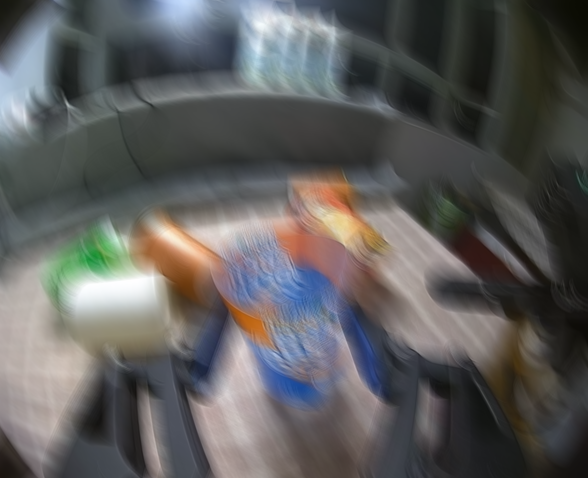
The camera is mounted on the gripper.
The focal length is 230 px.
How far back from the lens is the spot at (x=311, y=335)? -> Roughly 90 millimetres from the viewpoint.
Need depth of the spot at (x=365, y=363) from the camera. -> About 79 millimetres.
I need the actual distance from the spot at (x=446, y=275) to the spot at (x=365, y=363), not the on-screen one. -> About 81 millimetres apart.
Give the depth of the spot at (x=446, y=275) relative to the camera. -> Approximately 114 millimetres.
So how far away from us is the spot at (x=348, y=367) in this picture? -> Depth: 181 millimetres.
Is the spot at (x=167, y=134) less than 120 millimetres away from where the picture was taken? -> No.
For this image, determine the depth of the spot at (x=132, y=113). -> Looks like 230 millimetres.
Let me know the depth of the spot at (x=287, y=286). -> The camera is 142 millimetres from the spot at (x=287, y=286).
